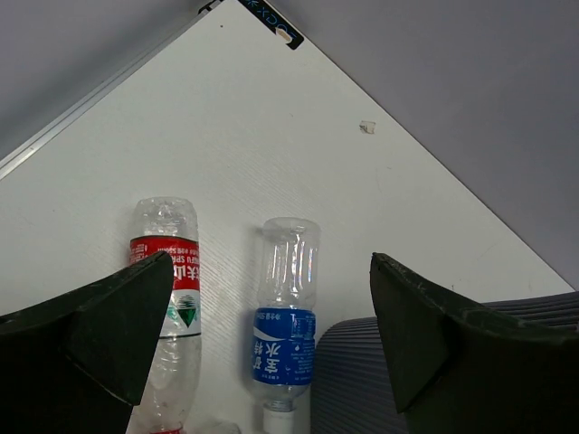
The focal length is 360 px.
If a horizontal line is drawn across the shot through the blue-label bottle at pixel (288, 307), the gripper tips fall above it.
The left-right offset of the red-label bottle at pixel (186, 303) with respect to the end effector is 7.9 centimeters to the left.
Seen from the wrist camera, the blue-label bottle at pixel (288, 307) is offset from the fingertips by 1.0 centimeters to the right.
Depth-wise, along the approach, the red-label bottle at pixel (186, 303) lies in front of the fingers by 5.8 centimeters.
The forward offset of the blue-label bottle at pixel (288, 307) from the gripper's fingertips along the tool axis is 7.3 centimeters.
